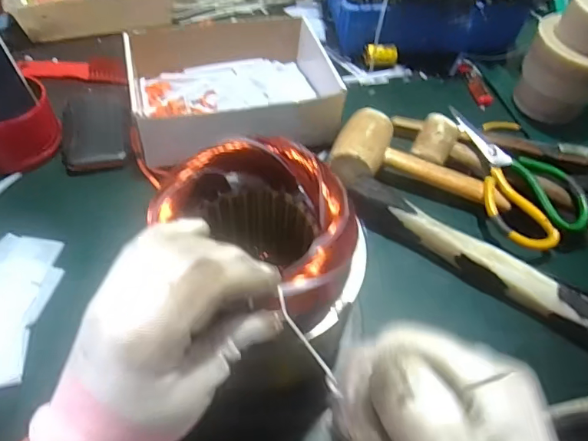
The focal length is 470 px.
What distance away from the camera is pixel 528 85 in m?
0.644

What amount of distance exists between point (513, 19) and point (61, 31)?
68.8 cm

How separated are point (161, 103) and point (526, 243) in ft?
1.526

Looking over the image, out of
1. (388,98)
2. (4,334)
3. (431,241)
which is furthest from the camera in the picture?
(388,98)

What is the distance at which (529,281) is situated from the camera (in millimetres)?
458

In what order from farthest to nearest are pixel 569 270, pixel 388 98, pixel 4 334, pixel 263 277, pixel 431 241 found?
pixel 388 98, pixel 569 270, pixel 431 241, pixel 4 334, pixel 263 277

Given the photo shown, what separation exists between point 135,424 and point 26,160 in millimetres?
413

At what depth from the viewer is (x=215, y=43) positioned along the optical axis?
2.156 ft

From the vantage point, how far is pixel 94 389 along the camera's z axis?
0.227 metres

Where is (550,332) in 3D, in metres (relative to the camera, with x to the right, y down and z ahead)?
(0.244, 0.106, 0.457)

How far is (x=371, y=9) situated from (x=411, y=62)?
0.114m

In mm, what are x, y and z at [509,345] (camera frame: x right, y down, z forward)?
(200, 116, 447)

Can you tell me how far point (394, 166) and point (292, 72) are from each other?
0.224 meters

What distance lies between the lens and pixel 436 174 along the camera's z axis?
53.9 cm

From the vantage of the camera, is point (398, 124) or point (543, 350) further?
point (398, 124)

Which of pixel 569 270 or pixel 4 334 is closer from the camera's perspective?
pixel 4 334

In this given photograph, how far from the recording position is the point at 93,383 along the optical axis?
227 mm

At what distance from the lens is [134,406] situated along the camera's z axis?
0.754 feet

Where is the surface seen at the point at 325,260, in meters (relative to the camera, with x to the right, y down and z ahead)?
(0.020, 0.025, 0.304)

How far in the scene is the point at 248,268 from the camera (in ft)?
0.806

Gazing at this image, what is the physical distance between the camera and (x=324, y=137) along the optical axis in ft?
1.900

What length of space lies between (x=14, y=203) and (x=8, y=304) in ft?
0.429

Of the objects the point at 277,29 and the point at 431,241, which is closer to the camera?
the point at 431,241
